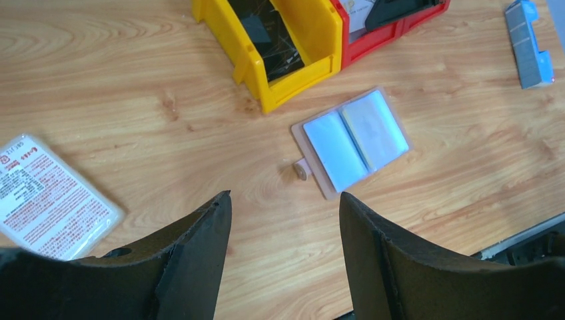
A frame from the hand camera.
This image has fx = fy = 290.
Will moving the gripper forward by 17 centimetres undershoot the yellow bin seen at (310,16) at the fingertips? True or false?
True.
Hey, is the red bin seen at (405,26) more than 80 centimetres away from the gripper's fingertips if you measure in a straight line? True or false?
False.
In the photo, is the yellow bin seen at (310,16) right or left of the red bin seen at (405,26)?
Left.
